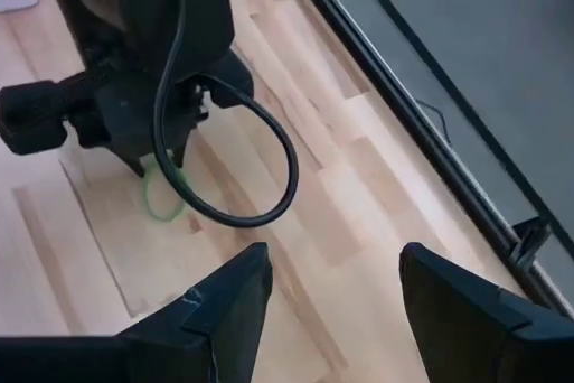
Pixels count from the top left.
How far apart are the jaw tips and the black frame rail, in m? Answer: 0.379
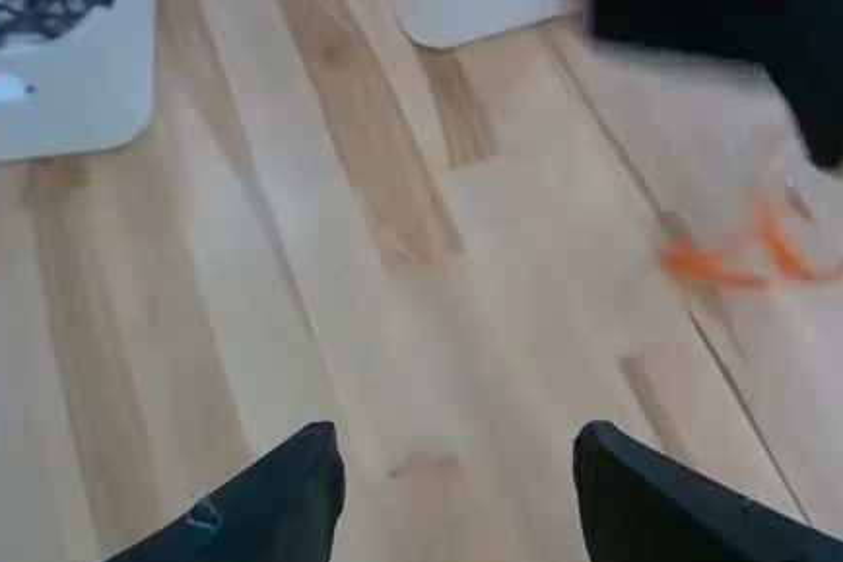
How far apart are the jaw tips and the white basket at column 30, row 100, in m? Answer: 0.312
